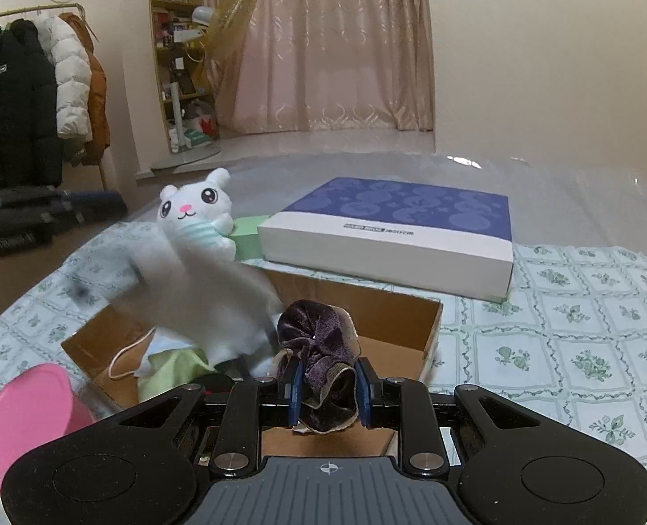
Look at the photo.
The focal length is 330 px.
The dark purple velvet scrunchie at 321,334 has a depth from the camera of 5.4 inches.
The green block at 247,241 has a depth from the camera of 19.7 inches.
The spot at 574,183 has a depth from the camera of 30.2 inches.
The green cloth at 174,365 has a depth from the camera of 11.2 inches.
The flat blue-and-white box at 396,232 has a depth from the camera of 16.6 inches.
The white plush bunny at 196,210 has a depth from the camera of 18.2 inches.
